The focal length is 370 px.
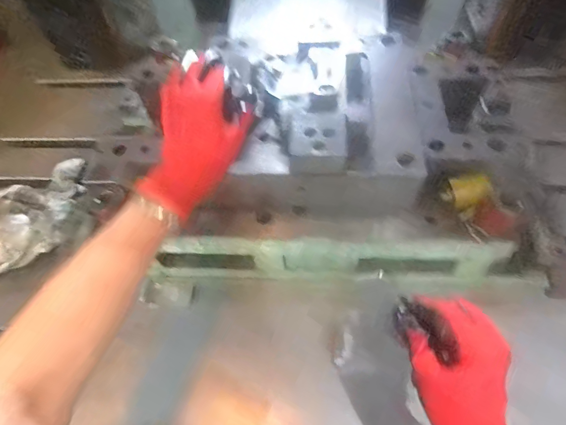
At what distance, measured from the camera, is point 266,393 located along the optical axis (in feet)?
1.686

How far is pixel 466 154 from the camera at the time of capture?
0.441 meters

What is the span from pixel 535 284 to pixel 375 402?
259 millimetres

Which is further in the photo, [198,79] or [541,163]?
[541,163]

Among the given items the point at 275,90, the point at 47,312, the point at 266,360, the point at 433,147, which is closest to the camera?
the point at 47,312

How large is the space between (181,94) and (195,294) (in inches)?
12.28

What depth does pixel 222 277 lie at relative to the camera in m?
0.572

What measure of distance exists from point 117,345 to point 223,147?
327 millimetres

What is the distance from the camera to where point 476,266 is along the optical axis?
0.473m

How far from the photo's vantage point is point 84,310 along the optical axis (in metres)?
0.287

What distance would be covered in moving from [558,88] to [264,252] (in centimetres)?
63.6

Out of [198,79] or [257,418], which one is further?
[257,418]

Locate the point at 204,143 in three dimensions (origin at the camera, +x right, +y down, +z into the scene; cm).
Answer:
(-7.5, -6.6, 35.6)

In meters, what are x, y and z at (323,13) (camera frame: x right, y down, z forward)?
(0.117, -0.571, 1.068)

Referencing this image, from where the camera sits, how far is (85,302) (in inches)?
11.34

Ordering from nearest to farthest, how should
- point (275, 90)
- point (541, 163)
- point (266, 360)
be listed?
1. point (275, 90)
2. point (266, 360)
3. point (541, 163)

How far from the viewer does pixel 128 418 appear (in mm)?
480

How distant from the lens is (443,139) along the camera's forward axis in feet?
1.458

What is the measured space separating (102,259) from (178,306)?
263mm

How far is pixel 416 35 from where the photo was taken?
1.036m

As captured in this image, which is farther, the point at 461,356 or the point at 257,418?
the point at 257,418

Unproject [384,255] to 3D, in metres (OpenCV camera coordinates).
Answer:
(0.129, 0.055, 0.475)

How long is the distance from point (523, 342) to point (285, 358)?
31.3cm
